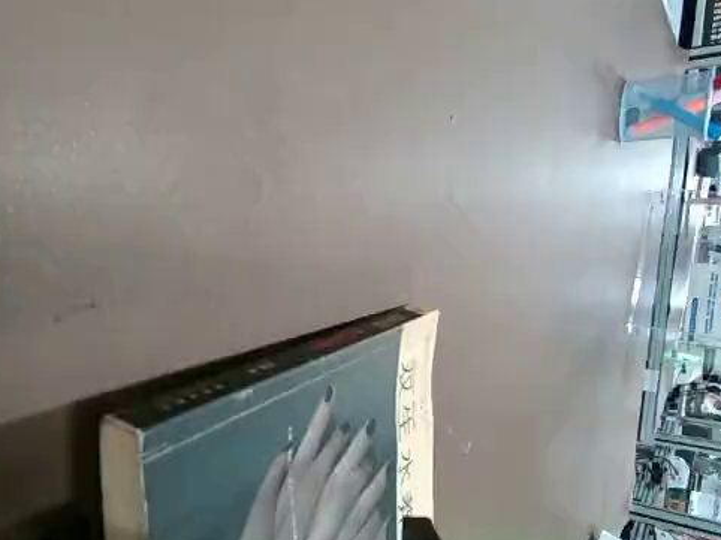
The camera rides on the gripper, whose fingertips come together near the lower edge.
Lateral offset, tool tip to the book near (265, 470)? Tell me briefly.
Probably 0.4 cm right.
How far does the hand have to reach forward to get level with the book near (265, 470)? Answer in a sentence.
I'd say 2.1 cm.
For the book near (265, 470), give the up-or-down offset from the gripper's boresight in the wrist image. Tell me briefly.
Target offset 0.9 cm up.
